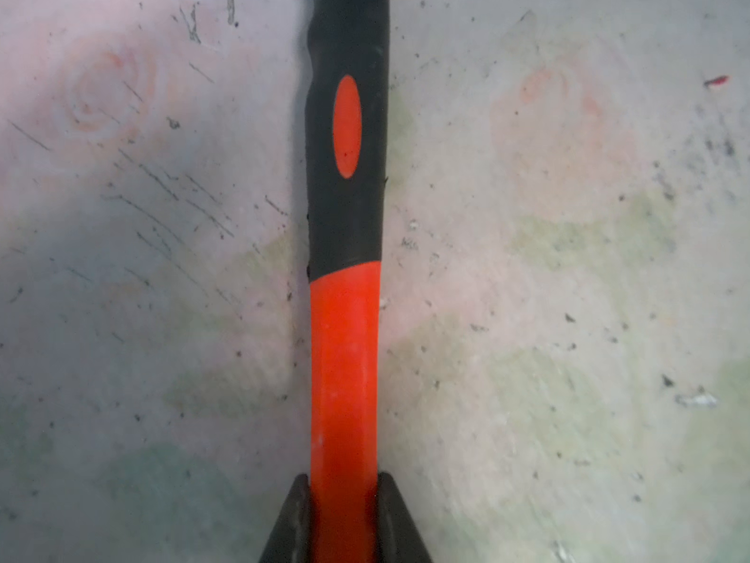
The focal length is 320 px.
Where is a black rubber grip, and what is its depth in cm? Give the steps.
Location: (348, 30)
Endpoints: (306, 136), (386, 137)
Size in pixels = √((386 − 306)² + (137 − 136)²) = 80 px
Physical size ≈ 2.3 cm
Distance from the camera = focal length × physical size ÷ size in pixels = 320 × 2.3 ÷ 80 = 9.2 cm
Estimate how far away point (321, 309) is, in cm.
8.4
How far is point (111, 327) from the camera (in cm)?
10.1
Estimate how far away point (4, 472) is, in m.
0.099
